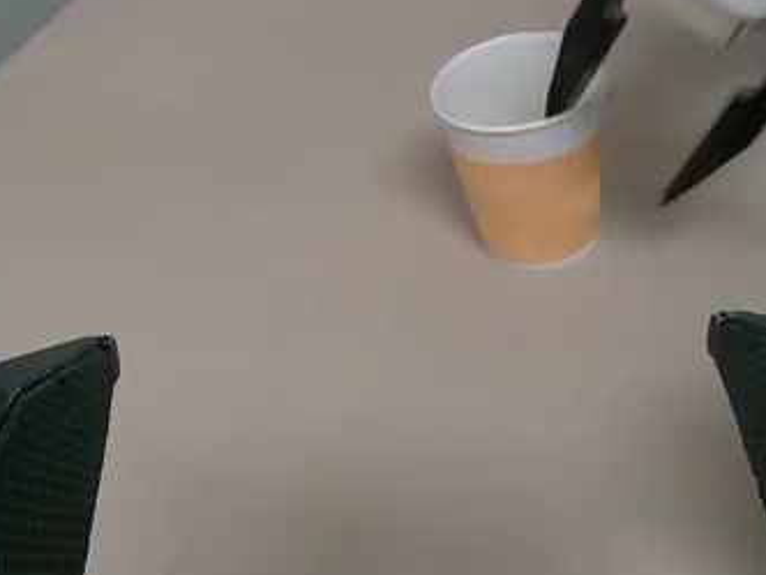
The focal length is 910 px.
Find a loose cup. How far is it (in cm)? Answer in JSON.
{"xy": [524, 146], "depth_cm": 35.4}
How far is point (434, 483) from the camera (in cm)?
33.2
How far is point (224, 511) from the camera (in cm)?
34.6
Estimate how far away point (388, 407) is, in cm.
36.4
